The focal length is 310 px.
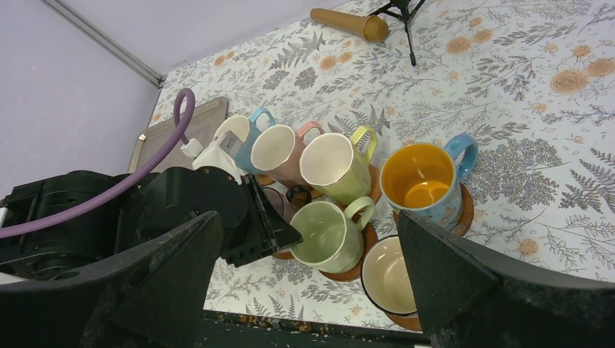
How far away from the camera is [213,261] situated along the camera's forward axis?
5.54 inches

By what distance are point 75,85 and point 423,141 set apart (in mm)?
927

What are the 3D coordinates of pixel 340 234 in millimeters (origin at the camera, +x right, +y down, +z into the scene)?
(44, 84, 465)

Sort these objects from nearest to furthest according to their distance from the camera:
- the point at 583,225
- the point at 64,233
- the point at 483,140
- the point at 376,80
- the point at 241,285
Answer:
the point at 64,233 → the point at 583,225 → the point at 483,140 → the point at 241,285 → the point at 376,80

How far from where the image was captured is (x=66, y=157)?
82.0 centimetres

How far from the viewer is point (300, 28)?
79.2 cm

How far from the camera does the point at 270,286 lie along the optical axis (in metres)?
0.529

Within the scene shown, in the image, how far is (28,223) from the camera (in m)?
0.218

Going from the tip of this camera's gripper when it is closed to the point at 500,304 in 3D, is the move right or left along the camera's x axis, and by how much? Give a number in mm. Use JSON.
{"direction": "right", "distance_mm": 43}

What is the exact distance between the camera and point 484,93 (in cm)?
49.4

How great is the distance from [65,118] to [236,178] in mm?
760

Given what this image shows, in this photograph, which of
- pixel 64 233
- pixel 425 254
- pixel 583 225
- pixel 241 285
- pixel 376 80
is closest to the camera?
pixel 425 254

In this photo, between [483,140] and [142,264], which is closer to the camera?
[142,264]

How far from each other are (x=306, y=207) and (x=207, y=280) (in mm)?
309

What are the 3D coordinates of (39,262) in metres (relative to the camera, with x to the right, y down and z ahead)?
(-0.195, 0.061, 0.223)

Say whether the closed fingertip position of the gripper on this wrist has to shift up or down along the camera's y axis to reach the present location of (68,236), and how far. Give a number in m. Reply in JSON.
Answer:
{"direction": "down", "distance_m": 0.025}

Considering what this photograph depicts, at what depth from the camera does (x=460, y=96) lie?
51.1cm

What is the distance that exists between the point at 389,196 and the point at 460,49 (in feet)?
1.142

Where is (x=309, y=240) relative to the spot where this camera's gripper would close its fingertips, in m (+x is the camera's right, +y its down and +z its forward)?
(-0.001, 0.072, 0.305)

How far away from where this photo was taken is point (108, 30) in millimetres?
911

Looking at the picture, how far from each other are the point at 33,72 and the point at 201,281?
97.0cm

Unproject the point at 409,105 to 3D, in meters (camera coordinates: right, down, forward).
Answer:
(0.173, -0.127, 0.549)

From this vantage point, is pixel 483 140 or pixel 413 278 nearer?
pixel 413 278

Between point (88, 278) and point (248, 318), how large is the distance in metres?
0.509

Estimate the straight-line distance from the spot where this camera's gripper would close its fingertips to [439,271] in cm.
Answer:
6.5

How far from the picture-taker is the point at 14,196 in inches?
9.48
